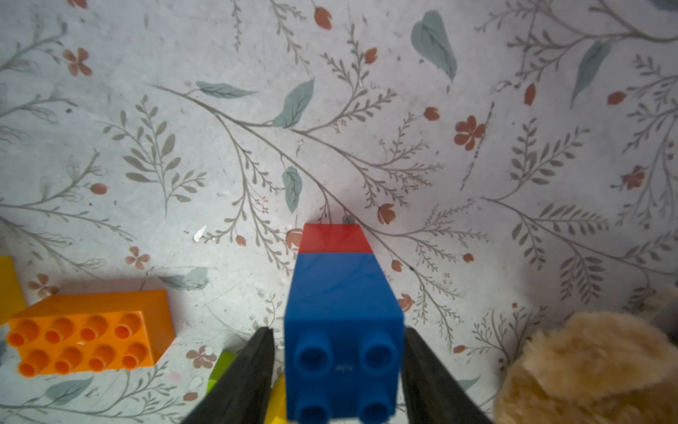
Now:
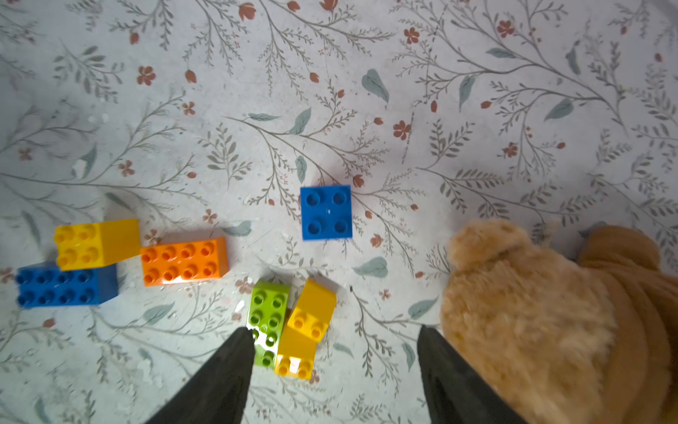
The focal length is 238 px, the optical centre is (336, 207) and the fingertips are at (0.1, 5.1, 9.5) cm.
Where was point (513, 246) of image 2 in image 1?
[659, 380]
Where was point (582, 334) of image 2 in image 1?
out of view
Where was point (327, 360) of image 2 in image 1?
out of view
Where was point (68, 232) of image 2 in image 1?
out of view
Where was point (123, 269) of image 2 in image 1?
[2, 331]
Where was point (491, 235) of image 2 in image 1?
[624, 361]
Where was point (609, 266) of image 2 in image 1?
out of view
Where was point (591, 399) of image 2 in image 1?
out of view
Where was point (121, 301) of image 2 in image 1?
[7, 374]
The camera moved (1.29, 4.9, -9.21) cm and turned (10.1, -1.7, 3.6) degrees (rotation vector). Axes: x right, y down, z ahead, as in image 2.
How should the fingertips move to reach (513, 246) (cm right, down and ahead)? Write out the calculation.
Match in image 1: (659, 380)
Lens distortion: small
Corrected for the turn = (659, 380) rotated by (-10.1, 1.7, -3.6) degrees = (750, 438)
Disparity in x = 750 - 513 = 237 px
Pixels from centre = 750 - 336 = 414 px
Depth = (focal length * move right - pixels from centre * move ahead) / disparity = (238 * 1.29 - 414 * (-9.21)) / 237 = (307.02 - (-3812.94)) / 237 = 4119.96 / 237 = 17.4 cm
Right of the camera ~ 13.0 cm
Down from the camera ~ 2.6 cm
Offset = (right, down, depth) - fingertips = (13.0, 2.6, 17.4) - (0.1, 5.1, 9.5) = (12.9, -2.5, 7.9) cm
Between the fingers? no
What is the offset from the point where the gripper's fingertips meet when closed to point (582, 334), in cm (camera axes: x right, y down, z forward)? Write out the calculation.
Match in image 1: out of view, so can't triangulate
Depth ~ 14.1 cm
Right of the camera ~ 14.7 cm
Down from the camera ~ 7.1 cm
Offset = (right, down, depth) - fingertips = (14.7, 7.1, 14.1) - (0.1, 5.1, 9.5) = (14.6, 2.0, 4.6) cm
Between the fingers? no
